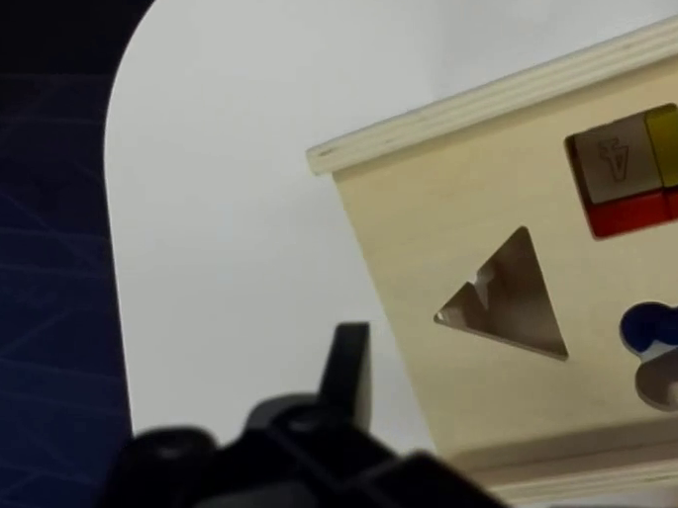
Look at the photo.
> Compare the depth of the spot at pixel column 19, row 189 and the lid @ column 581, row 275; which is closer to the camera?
lid @ column 581, row 275
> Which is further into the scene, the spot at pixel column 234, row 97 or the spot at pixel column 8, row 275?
spot at pixel column 8, row 275
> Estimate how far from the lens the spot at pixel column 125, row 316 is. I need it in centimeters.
49
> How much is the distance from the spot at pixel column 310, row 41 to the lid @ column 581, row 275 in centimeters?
21
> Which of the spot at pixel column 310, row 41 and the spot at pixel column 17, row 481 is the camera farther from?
spot at pixel column 17, row 481
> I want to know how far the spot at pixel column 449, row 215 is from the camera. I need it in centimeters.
24
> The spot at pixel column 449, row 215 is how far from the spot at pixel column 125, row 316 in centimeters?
31
